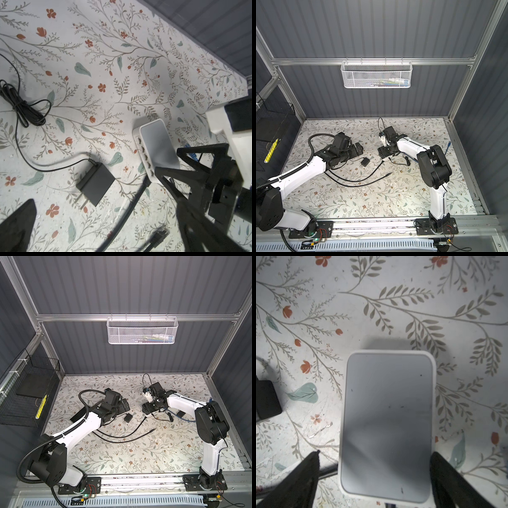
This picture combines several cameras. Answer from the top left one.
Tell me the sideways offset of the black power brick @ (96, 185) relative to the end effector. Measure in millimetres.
Left: 12 millimetres.
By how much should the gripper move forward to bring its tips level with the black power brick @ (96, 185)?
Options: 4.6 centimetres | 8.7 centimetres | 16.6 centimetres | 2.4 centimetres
8.7 centimetres
